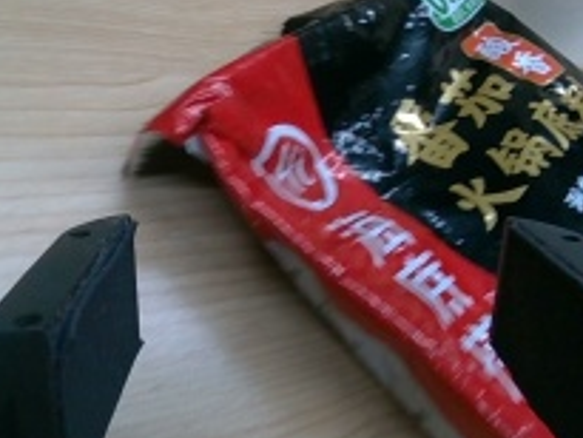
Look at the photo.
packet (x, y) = 510,174
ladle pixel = ladle not visible
